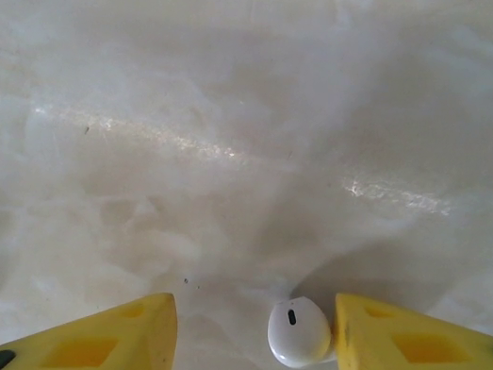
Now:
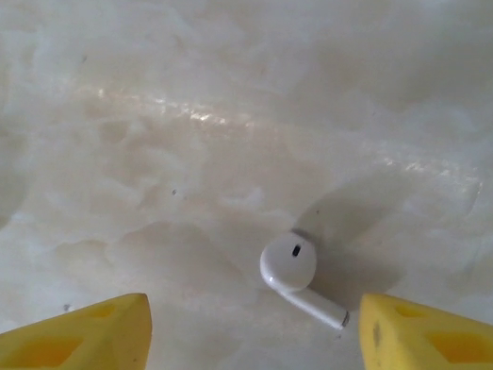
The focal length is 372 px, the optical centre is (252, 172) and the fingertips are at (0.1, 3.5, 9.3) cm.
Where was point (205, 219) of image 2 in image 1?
[221, 311]
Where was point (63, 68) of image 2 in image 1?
[61, 139]
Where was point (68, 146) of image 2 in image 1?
[62, 226]
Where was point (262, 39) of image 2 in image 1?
[292, 117]
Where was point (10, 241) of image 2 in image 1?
out of view
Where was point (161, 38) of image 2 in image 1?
[178, 111]
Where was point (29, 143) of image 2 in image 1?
[16, 221]
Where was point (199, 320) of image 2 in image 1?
out of view
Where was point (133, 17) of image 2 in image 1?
[145, 86]
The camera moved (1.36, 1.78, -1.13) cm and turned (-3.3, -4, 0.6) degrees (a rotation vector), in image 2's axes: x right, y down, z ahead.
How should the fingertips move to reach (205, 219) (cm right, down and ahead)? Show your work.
Match in image 1: (221, 311)
Lens distortion: small
Without the rotation = (221, 311) rotated by (3.3, 4, -0.6) degrees = (249, 287)
Shift in y = 287 − 219 = 68 px
Pixels from centre = 287 − 172 = 115 px
Depth = (focal length × move down − pixels from centre × move ahead) / shift = (372 × 1.78 − 115 × (-1.13)) / 68 = (662.16 − (-129.95)) / 68 = 792.11 / 68 = 11.6 cm
Right of the camera = (x − centre x) × depth / focal length = (205 − 252) × 11.6 / 372 = -1.5 cm
Down from the camera = (y − centre y) × depth / focal length = (219 − 172) × 11.6 / 372 = 1.5 cm
From the fingertips = (right, down, depth) − fingertips = (-1.5, 1.5, 11.6) − (0.1, 3.5, 9.3) = (-1.6, -2.0, 2.3) cm
Would the fingertips close on that exact spot? no
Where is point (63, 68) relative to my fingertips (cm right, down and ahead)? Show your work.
Match in image 1: (61, 139)
Lens distortion: small
Without the rotation = (61, 139) rotated by (3.3, 4, -0.6) degrees = (91, 121)
Shift in y = 121 − 68 = 53 px
Pixels from centre = 121 − 172 = -51 px
Depth = (focal length × move down − pixels from centre × move ahead) / shift = (372 × 1.78 − (-51) × (-1.13)) / 53 = (662.16 − 57.63) / 53 = 604.53 / 53 = 11.4 cm
Right of the camera = (x − centre x) × depth / focal length = (63 − 252) × 11.4 / 372 = -5.8 cm
Down from the camera = (y − centre y) × depth / focal length = (68 − 172) × 11.4 / 372 = -3.2 cm
From the fingertips = (right, down, depth) − fingertips = (-5.8, -3.2, 11.4) − (0.1, 3.5, 9.3) = (-5.9, -6.7, 2.1) cm
Would the fingertips close on that exact spot? no
